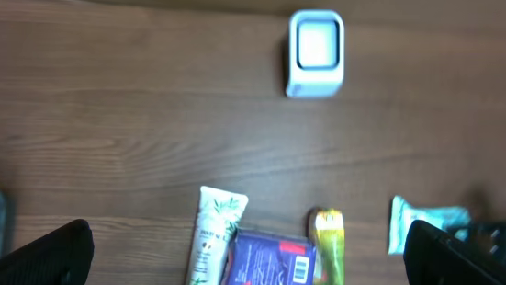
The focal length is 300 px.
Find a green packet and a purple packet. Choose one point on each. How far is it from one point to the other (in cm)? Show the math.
Green packet: pixel (325, 222), depth ≈ 43.1 cm
Purple packet: pixel (270, 267), depth ≈ 40.8 cm
Difference in the image plane ≈ 9.8 cm
Depth difference = 43.1 − 40.8 = 2.3 cm
Total distance = √(difference in the image plane² + depth difference²) = √(9.8² + 2.3²) = 10.1 cm
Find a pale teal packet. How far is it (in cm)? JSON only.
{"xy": [447, 217], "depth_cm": 50.1}
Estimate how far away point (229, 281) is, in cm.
40.5
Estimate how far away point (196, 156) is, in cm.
49.5
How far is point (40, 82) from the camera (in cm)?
50.5
